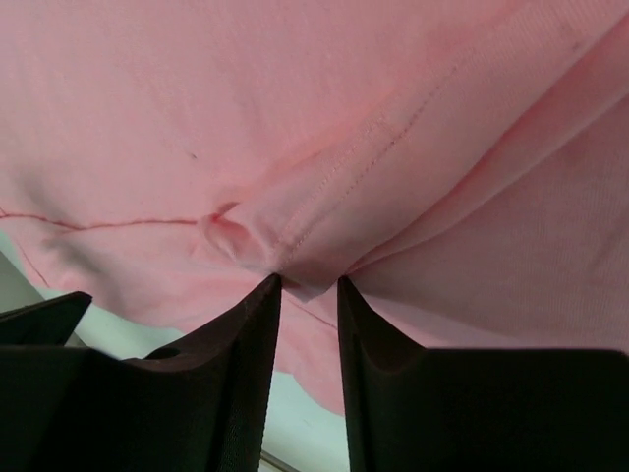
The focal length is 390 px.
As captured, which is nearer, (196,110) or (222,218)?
(196,110)

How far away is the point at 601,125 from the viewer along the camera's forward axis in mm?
76

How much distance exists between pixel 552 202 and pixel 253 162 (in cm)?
9.5

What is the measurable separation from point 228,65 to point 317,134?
0.035m

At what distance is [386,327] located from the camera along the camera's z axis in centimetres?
9.3

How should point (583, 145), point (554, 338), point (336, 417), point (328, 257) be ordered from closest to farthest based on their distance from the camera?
point (583, 145) → point (554, 338) → point (328, 257) → point (336, 417)

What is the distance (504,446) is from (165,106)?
15.3 centimetres

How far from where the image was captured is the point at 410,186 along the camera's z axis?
0.105 meters

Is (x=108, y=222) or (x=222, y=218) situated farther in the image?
(x=108, y=222)

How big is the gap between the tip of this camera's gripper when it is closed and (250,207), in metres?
0.037

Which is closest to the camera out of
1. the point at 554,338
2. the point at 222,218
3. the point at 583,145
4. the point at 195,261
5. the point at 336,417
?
the point at 583,145

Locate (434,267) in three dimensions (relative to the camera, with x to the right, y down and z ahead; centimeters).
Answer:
(3.5, 1.1, 12.1)

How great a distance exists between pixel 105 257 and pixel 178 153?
0.168m

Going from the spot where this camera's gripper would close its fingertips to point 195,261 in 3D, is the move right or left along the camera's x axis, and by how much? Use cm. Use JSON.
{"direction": "left", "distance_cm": 6.1}

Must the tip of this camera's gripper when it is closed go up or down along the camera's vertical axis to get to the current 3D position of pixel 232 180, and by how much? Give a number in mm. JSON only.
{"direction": "up", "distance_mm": 40}

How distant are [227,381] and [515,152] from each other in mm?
81

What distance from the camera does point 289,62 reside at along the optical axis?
10.6cm

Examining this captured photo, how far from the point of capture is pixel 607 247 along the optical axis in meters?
0.090

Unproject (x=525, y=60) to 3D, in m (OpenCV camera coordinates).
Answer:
(0.040, -0.034, 0.075)

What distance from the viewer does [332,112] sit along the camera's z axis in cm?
10.8

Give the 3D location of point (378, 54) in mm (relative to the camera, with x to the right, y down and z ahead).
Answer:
(13, -42, 91)

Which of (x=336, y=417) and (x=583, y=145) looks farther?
(x=336, y=417)

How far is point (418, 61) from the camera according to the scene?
8.7 cm

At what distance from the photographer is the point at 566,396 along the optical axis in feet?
0.103

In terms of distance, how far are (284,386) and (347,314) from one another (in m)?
0.169

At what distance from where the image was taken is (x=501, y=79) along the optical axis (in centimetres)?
7.9

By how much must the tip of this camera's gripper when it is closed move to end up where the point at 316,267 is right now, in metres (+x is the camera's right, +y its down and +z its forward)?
(0.003, -0.006, -0.005)
